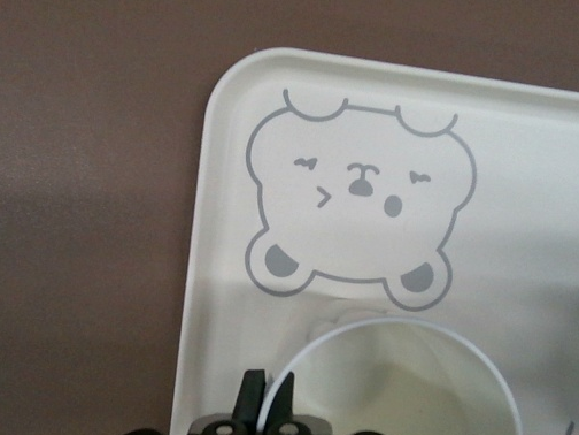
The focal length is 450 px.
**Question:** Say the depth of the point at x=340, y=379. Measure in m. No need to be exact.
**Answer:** 0.20 meters.

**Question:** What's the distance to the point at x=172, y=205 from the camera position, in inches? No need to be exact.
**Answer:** 8 inches.

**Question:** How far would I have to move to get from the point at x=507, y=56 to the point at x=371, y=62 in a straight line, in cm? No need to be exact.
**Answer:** 7 centimeters.

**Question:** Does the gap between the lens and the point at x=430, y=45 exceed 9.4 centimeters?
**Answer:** Yes.

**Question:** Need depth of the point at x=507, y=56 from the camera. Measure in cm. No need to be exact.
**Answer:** 20 centimeters.

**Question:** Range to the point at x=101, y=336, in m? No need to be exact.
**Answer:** 0.20 meters.

